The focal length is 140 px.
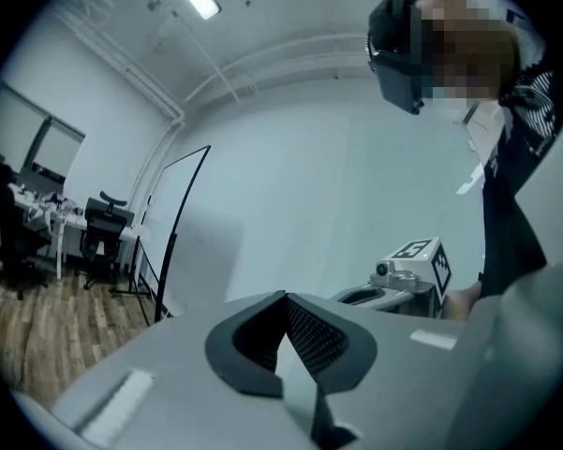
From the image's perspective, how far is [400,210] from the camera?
29.69 inches

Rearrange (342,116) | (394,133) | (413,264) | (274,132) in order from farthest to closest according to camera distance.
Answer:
(274,132)
(342,116)
(394,133)
(413,264)

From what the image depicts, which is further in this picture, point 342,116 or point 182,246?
point 182,246

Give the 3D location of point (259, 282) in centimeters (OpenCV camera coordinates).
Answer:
(-16.2, 42.7, 100.7)

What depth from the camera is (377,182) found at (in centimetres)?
85.4

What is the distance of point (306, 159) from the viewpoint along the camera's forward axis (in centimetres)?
113.6

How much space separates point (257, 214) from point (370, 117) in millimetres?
1405

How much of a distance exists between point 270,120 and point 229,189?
38.97 inches

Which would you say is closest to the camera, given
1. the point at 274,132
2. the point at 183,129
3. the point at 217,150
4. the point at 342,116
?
the point at 342,116

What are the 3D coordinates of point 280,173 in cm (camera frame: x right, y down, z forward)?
(-0.9, -45.1, 119.3)

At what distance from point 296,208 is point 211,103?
3.122 m

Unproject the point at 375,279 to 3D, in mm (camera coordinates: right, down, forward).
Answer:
(142, 83, 183)

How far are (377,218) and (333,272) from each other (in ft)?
1.490

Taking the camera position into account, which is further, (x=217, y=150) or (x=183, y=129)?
(x=183, y=129)

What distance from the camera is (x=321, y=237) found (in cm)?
92.8

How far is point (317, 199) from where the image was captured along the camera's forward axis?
1010mm

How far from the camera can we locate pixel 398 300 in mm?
115

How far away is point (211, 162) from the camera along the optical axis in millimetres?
1653

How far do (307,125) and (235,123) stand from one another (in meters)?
1.136

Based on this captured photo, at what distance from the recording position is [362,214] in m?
0.855

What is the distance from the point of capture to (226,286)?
3.604ft

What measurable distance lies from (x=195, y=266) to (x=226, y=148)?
4.751ft

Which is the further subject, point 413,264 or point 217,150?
point 217,150
